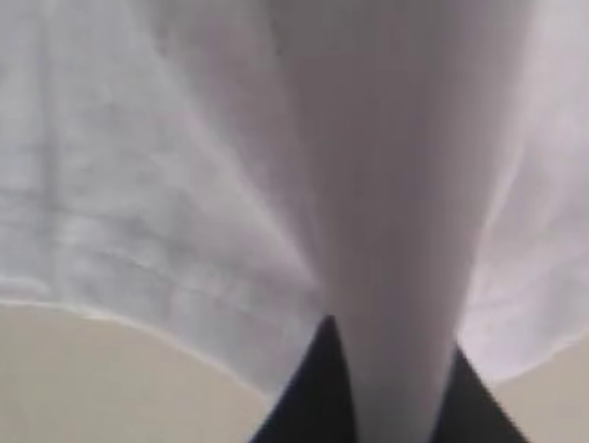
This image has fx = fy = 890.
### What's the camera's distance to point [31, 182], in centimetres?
22.3

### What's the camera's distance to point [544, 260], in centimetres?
21.9

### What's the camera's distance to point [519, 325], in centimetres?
22.2

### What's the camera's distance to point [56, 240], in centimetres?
22.3

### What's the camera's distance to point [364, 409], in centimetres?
9.4

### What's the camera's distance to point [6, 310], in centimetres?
23.2

